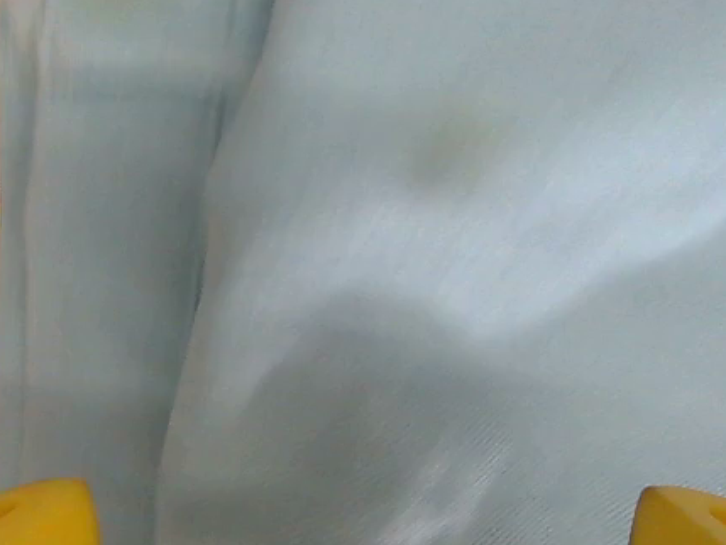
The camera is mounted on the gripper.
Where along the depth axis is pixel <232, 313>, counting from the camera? It's roughly 14.5 centimeters from the lens.
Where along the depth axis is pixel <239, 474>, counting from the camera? It's roughly 14.5 centimeters from the lens.
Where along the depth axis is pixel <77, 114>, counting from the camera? It's roughly 16.1 centimeters from the lens.
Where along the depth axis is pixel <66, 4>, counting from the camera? It's roughly 15.9 centimeters from the lens.
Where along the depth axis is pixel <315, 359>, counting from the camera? It's roughly 14.9 centimeters from the lens.
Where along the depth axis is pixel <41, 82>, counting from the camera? It's roughly 15.9 centimeters from the lens.
